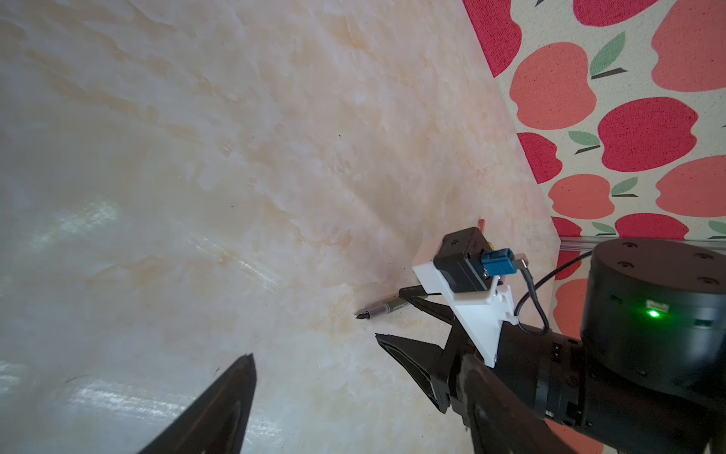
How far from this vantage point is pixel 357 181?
280 mm

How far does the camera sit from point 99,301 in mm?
153

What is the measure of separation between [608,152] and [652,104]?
0.116 m

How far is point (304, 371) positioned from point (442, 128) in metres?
0.350

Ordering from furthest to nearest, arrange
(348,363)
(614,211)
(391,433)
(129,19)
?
(614,211) → (391,433) → (348,363) → (129,19)

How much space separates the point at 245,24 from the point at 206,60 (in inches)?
1.84

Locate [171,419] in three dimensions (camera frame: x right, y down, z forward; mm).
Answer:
(-128, 127, 175)

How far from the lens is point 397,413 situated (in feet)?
1.060

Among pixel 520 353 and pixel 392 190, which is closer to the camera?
pixel 520 353

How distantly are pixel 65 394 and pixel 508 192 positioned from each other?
64.8 cm

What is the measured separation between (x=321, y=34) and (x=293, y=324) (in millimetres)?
261

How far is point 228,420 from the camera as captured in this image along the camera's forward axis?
0.077m

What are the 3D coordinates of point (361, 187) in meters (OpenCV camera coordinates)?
(0.005, -0.035, 0.284)

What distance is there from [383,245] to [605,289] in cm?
19.6

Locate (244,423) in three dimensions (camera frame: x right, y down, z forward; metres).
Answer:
(-0.039, 0.064, 0.087)

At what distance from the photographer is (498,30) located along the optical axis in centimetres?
46.9

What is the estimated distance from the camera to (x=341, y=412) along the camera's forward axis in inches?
10.52

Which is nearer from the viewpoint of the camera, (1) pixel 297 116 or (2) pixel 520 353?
(2) pixel 520 353

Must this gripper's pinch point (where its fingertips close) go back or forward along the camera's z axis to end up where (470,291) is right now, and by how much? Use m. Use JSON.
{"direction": "forward", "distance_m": 0.075}

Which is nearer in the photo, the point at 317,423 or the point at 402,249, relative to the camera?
the point at 317,423

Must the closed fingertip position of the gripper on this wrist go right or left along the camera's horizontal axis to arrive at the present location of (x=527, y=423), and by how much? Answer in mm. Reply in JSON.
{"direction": "right", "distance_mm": 43}

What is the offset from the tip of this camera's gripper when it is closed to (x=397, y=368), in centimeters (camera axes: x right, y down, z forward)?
(5.1, 12.2, 22.7)

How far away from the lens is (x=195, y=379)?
0.184 meters

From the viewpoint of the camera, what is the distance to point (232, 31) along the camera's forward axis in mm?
199

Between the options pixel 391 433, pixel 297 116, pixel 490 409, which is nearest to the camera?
pixel 490 409

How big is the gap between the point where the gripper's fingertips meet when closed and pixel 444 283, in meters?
0.101

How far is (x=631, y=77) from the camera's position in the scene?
44.8 centimetres
